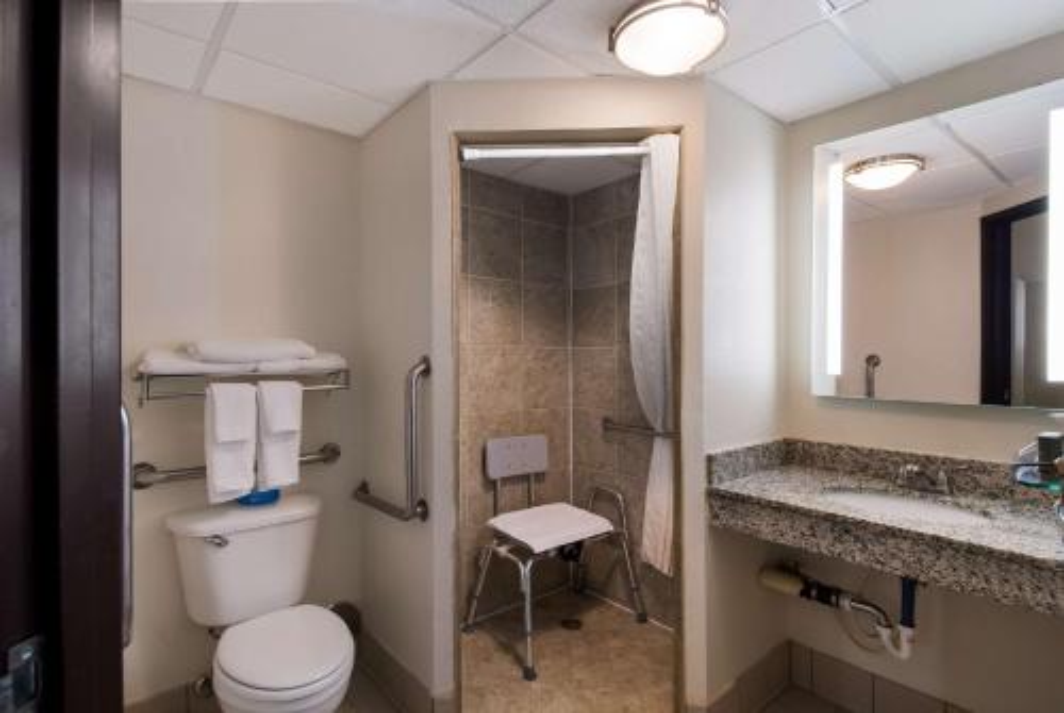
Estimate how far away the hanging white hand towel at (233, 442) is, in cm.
164.6
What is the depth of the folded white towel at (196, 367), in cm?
160.5
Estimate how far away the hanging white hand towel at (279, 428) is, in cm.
174.0
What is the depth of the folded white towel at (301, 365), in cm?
181.9
